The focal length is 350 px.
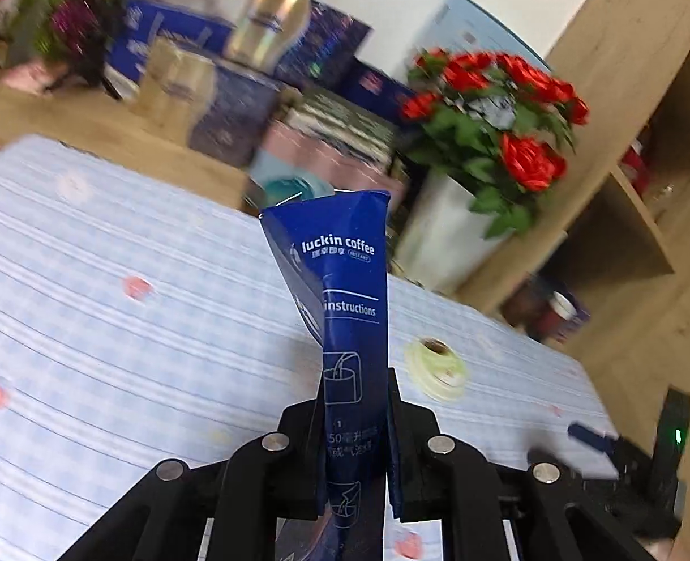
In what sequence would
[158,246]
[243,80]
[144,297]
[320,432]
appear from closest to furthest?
[320,432], [144,297], [158,246], [243,80]

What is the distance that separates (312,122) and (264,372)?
40.6cm

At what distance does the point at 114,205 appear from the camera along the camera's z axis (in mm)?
320

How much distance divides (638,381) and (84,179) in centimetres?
118.4

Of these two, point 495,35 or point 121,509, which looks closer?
point 121,509

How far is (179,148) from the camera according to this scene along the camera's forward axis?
0.535m

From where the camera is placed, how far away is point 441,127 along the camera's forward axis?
0.407 metres

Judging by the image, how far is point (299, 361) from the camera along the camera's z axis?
1.013ft

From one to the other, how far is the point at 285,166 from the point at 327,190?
0.211 ft

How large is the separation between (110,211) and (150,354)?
186 mm

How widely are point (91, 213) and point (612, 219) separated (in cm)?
112.5

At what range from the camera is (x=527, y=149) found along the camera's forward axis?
14.67 inches

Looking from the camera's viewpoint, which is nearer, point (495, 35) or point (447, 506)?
point (447, 506)

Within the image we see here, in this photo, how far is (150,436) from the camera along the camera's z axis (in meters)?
0.188

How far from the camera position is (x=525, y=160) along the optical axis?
0.366 meters

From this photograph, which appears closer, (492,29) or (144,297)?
(144,297)

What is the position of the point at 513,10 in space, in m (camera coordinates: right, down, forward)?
(0.378, -0.622, 0.547)

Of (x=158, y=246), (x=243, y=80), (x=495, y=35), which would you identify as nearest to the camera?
(x=158, y=246)

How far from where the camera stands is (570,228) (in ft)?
2.857

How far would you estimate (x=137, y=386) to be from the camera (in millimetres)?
209

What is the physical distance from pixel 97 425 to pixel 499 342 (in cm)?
56.9

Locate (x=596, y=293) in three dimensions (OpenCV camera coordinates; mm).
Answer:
(669, 31, 752)

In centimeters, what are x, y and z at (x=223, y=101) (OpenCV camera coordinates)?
(-20.4, -29.8, 50.1)
